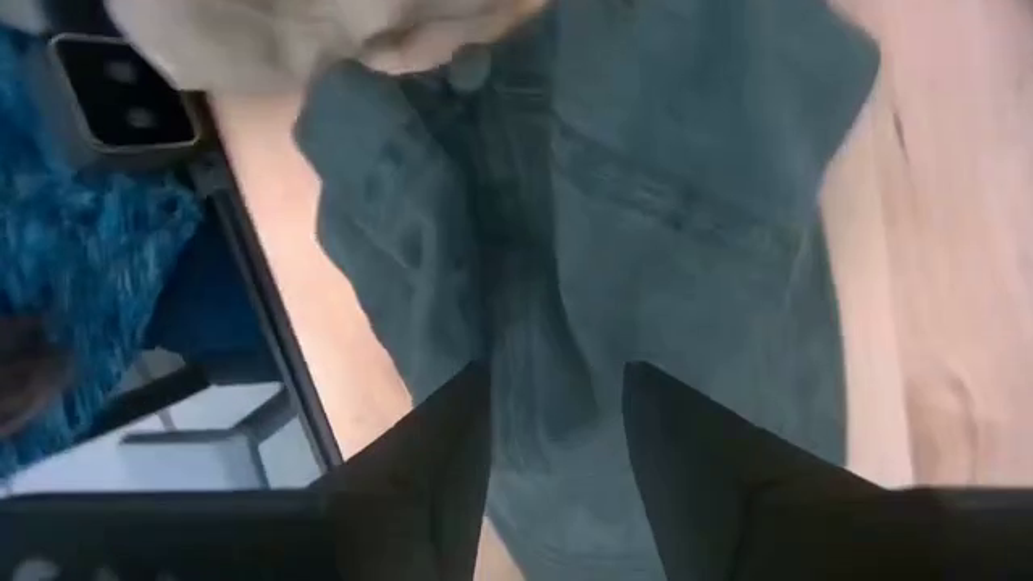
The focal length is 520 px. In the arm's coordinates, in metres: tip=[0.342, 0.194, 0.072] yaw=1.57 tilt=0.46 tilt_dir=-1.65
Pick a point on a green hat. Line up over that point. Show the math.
Green hat: pixel (648, 210)
Going straight down, the gripper lands at: (635, 295)
Gap right in the image ≈ 0.001 m
Gap up in the image ≈ 0.026 m
Image right, in the arm's axes = (cos(yaw), sin(yaw)) = (cos(1.57), sin(1.57)) = (0.001, 1.000)
Image up, in the arm's axes = (-sin(yaw), cos(yaw)) = (-1.000, 0.001)
Move = gap right × image right + gap up × image up = 0.001 × (0.001, 1.000) + 0.026 × (-1.000, 0.001) = (-0.026, 0.001) m
Target = tip + move = (0.342, 0.194) + (-0.026, 0.001) = (0.316, 0.195) m
Distance to move = √((-0.026)² + 0.001²) = 0.026 m
Already lined up (within 0.02 m)? 0.026 ≥ 0.02, so no
